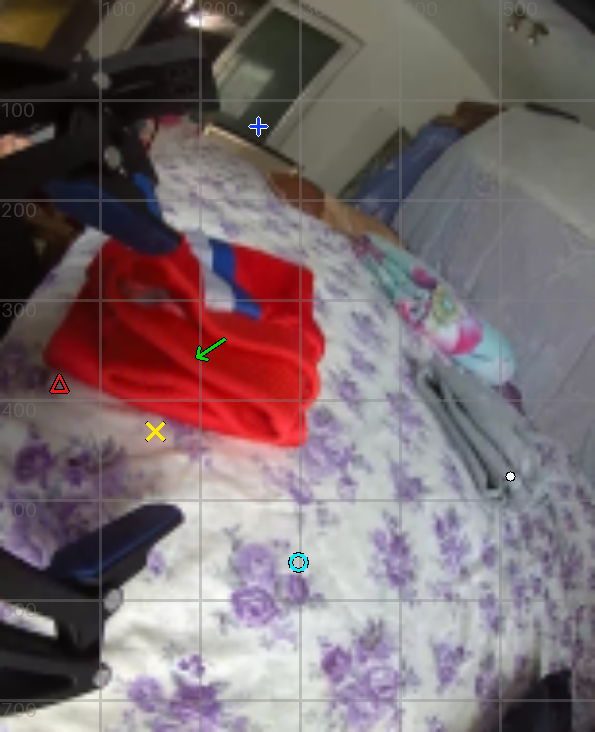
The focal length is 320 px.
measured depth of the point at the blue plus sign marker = 149.2 cm
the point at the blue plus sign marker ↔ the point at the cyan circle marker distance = 205.6 cm
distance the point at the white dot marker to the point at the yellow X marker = 38.5 cm
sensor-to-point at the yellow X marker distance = 13.9 cm
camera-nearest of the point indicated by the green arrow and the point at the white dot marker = the point indicated by the green arrow
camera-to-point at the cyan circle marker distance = 13.6 cm
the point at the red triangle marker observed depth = 12.2 cm
